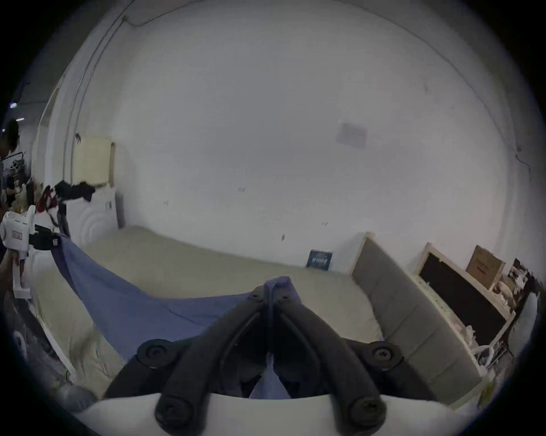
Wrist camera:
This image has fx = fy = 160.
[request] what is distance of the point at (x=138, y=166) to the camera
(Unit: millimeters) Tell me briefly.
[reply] Measured from the camera, the point at (x=138, y=166) is 1060 mm away.
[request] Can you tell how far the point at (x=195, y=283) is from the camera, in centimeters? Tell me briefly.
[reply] From the lens, the point at (x=195, y=283) is about 76.6 cm away.
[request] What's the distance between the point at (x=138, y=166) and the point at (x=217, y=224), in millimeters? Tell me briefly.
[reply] Measured point to point, the point at (x=138, y=166) and the point at (x=217, y=224) are 946 mm apart.
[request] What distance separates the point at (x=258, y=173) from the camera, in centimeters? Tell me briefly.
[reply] From the lens, the point at (x=258, y=173) is about 103.5 cm away.
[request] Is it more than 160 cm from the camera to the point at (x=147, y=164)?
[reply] No.
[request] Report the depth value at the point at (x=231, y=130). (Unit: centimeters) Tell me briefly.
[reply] Seen from the camera, the point at (x=231, y=130) lies at a depth of 96.3 cm.
